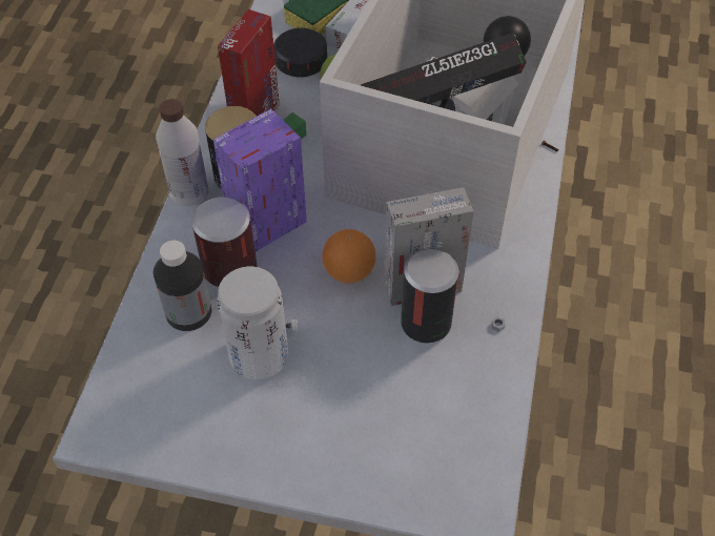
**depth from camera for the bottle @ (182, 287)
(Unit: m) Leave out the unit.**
1.2

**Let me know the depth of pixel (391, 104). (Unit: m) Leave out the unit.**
1.2

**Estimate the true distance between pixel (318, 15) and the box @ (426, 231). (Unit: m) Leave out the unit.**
0.6

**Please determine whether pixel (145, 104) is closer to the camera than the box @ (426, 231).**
No.

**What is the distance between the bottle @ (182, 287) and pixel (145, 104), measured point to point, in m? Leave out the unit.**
1.5

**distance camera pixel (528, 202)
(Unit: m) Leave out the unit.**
1.4

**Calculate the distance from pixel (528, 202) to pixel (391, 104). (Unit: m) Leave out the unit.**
0.3

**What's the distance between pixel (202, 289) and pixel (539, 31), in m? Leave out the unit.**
0.7

